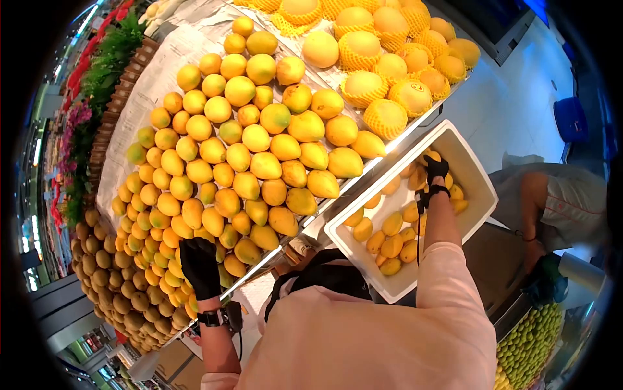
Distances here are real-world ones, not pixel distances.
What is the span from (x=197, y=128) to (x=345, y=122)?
1.115ft

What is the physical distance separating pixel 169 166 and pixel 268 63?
358 mm

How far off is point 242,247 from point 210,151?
0.257 metres

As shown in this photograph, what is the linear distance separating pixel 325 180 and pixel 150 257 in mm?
663

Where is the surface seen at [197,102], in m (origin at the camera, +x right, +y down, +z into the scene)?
(-0.283, -0.235, 0.356)

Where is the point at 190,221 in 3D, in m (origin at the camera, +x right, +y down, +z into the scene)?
(-0.339, 0.045, 0.446)

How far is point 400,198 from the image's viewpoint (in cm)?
78.5

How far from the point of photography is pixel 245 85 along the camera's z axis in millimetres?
343

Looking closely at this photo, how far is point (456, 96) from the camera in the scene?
1.119 m

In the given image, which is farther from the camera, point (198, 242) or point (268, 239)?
point (268, 239)

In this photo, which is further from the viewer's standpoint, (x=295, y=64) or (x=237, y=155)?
(x=237, y=155)

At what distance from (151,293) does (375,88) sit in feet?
3.382

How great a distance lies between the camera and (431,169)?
583mm

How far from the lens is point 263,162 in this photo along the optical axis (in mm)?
413

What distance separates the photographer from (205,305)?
0.337 meters

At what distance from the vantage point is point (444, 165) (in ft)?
1.927

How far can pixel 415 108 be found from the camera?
15.11 inches

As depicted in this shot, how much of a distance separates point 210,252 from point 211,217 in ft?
0.411

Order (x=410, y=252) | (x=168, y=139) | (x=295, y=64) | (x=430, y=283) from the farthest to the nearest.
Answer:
(x=410, y=252)
(x=168, y=139)
(x=295, y=64)
(x=430, y=283)

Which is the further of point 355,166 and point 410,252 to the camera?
point 410,252

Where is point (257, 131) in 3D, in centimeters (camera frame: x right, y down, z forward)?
(-13.7, -16.1, 40.7)

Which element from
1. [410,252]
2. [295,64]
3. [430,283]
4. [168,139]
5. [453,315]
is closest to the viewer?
[453,315]

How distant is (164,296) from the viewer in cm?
58.4
